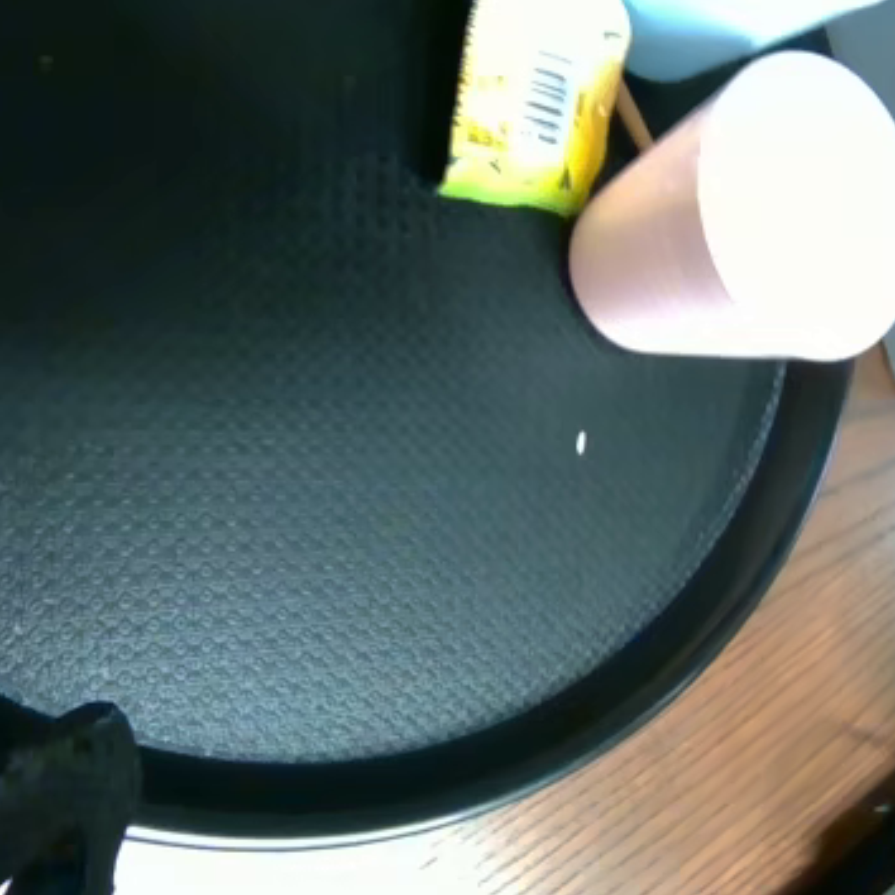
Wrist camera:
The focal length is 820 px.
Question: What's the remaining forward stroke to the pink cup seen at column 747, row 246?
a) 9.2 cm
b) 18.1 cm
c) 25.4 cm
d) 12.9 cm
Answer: d) 12.9 cm

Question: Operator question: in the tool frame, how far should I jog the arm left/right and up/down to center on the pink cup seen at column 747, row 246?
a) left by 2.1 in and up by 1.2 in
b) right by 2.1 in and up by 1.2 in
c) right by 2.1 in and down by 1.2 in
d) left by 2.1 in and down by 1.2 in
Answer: b) right by 2.1 in and up by 1.2 in

